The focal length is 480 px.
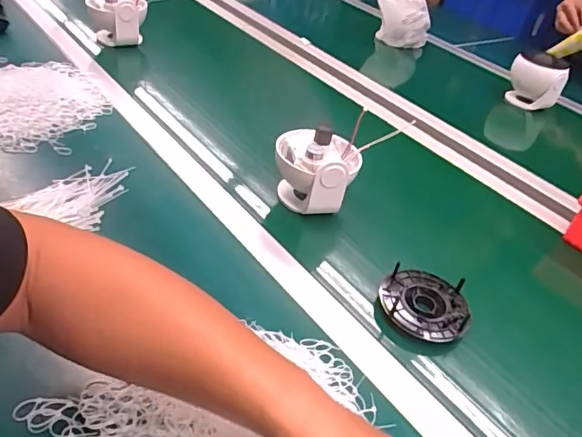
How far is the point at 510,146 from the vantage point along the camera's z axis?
3.746 feet

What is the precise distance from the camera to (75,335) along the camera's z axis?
32.2 centimetres

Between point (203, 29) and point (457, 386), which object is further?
point (203, 29)

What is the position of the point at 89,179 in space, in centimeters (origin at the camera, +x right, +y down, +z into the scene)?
(-26.8, -5.1, 64.4)

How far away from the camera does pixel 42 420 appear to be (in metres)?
0.399

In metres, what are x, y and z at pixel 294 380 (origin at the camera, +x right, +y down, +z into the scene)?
(0.002, 0.109, 0.323)

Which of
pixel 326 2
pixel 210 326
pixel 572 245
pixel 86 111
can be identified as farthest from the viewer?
pixel 326 2

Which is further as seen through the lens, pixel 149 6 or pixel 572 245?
pixel 149 6

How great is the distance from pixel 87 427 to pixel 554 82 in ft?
3.585

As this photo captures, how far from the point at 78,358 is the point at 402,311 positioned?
335 millimetres

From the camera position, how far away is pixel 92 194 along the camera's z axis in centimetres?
62.9

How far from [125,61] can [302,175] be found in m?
0.646

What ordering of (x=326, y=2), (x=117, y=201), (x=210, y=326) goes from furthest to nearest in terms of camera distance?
1. (x=326, y=2)
2. (x=117, y=201)
3. (x=210, y=326)

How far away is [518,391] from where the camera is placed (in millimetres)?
517

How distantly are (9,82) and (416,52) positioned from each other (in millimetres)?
1020

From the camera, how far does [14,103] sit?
742 millimetres

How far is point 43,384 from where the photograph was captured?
419 millimetres

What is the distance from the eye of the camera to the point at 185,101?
1.078 metres

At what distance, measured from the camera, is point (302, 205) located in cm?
66.0

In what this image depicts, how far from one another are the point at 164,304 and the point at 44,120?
0.552m

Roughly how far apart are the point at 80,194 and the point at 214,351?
404 millimetres

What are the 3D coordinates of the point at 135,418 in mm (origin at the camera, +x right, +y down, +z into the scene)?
(-131, 168, 407)

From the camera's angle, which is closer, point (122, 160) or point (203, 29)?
point (122, 160)
